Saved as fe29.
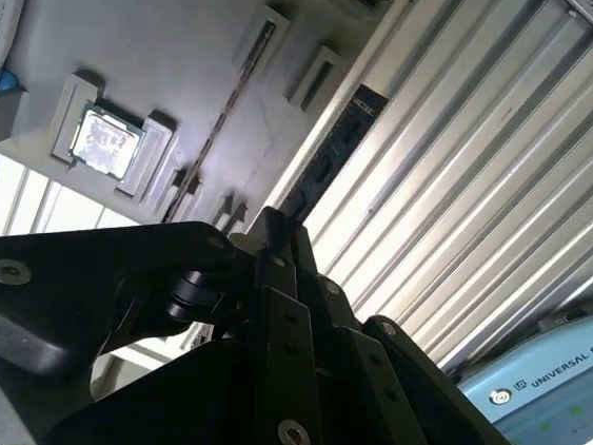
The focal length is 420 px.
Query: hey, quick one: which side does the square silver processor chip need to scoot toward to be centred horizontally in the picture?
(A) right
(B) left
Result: (A) right
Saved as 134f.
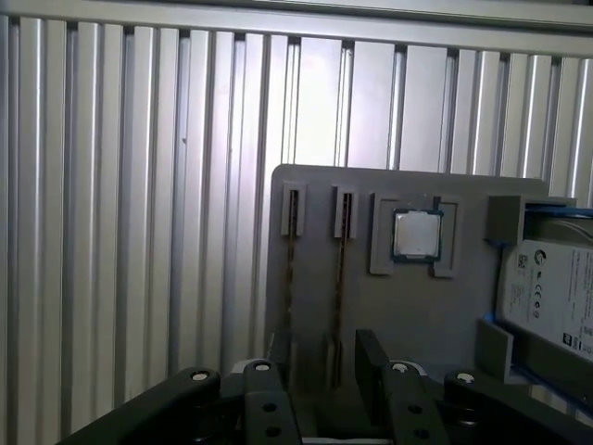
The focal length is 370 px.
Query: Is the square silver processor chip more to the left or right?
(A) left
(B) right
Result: (B) right
